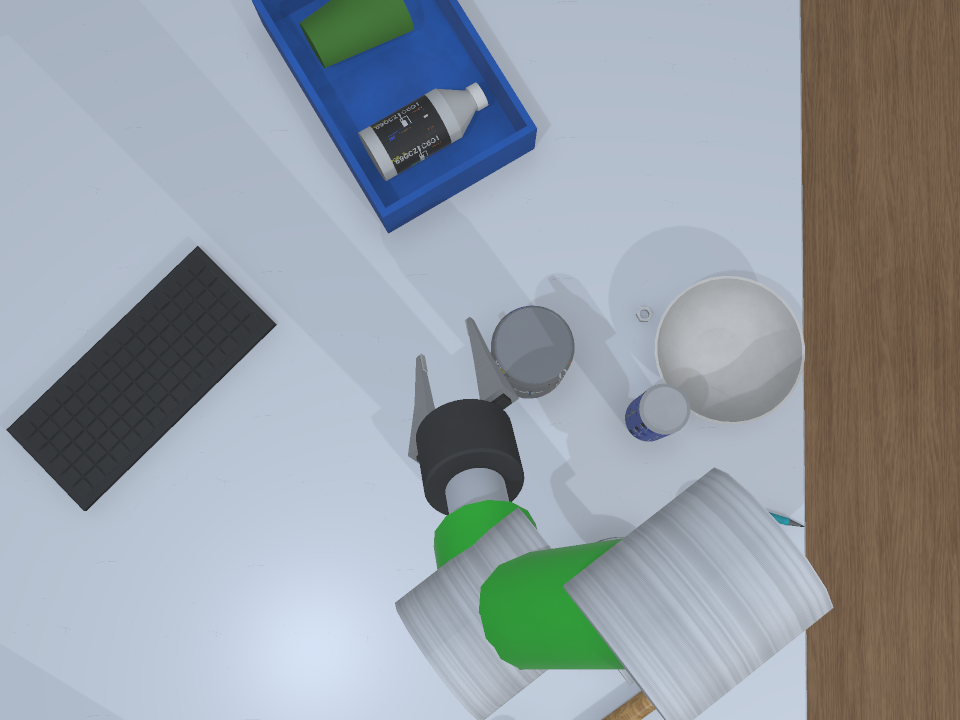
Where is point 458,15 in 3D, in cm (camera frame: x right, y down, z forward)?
(-2.4, -39.0, 132.9)

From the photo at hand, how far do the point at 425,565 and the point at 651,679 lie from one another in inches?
29.52

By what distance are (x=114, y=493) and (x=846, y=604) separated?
1.368m

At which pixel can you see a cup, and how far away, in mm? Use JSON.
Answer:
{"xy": [354, 27], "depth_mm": 1330}

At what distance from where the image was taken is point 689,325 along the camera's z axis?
1.348m

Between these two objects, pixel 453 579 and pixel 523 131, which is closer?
pixel 453 579

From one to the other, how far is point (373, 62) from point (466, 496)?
2.344ft

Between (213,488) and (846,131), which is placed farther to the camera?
(846,131)

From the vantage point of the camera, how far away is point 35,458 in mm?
1329

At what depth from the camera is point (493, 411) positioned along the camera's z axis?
0.910 meters

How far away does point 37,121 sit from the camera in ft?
4.573

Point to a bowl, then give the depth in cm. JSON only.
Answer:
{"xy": [730, 349], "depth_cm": 135.1}

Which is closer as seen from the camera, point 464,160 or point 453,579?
point 453,579

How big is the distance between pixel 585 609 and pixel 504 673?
0.170 metres

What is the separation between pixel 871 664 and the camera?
6.927ft

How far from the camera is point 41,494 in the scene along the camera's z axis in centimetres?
133.8

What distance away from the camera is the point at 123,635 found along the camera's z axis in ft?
4.321

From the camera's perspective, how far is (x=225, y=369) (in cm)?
134.1

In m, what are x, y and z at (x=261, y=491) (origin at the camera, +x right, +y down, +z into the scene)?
(-0.249, 0.150, 1.337)
